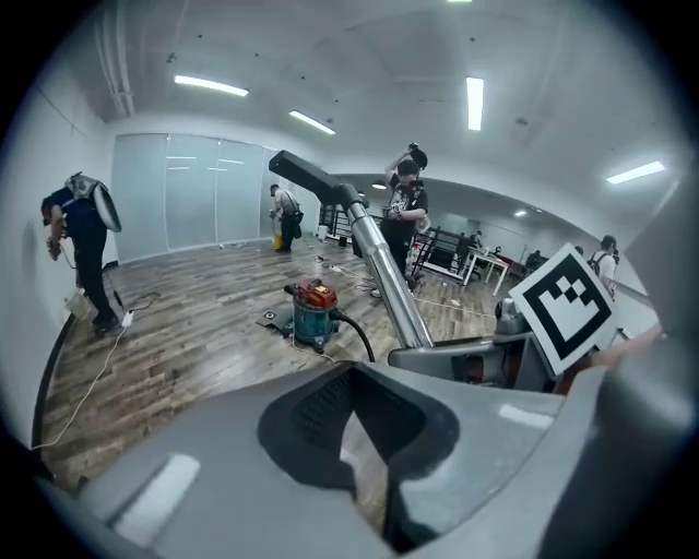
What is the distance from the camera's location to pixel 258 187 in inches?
137.47

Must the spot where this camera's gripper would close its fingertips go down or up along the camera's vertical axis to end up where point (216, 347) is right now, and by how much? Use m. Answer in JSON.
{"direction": "down", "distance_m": 0.423}

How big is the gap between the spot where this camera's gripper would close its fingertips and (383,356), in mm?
1224

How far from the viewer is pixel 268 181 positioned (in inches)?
143.17

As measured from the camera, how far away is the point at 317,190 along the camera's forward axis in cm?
26.3

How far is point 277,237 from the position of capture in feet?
11.192

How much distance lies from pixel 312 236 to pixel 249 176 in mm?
2735

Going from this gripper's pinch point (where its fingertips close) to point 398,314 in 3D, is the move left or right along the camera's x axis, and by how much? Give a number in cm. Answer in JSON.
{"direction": "right", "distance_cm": 4.4}

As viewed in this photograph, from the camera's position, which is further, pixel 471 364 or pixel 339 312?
pixel 339 312

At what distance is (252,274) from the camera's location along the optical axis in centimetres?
210.8

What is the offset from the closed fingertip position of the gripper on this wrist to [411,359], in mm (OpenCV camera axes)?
(46, 19, 29)

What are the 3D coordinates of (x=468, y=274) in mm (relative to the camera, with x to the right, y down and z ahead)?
(2578, -153, 3253)

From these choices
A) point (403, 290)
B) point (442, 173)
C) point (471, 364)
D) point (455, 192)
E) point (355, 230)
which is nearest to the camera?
point (471, 364)

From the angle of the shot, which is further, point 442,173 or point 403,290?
point 442,173

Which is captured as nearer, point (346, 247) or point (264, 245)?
point (264, 245)

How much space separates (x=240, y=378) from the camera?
31.50 inches

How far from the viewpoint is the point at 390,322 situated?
5.331 ft

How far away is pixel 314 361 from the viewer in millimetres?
1046

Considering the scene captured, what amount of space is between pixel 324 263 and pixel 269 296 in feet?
4.820

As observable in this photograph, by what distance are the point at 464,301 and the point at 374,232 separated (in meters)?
2.870

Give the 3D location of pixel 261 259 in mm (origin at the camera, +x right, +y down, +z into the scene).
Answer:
(-1643, -399, 2736)

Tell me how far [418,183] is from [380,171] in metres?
3.066

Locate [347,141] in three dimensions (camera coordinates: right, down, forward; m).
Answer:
(-0.143, -4.097, 3.956)

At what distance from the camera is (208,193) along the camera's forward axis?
2.608m

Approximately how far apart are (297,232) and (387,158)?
2.994 m

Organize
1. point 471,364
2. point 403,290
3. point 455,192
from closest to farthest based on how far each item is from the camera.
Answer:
point 471,364 → point 403,290 → point 455,192

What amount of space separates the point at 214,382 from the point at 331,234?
223.59 inches
